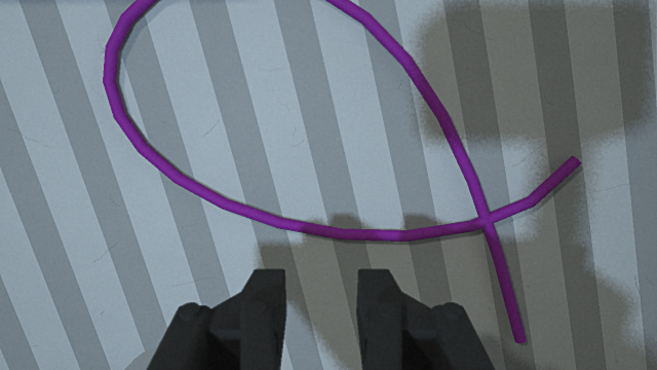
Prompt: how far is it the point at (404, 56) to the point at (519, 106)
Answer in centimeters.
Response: 5.5

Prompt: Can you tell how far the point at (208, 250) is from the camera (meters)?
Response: 0.203

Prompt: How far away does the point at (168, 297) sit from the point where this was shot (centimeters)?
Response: 20.8

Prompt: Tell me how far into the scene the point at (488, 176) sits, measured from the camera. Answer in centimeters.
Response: 19.6

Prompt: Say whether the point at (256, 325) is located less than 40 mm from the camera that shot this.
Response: no

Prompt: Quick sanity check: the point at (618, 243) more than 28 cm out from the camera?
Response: no

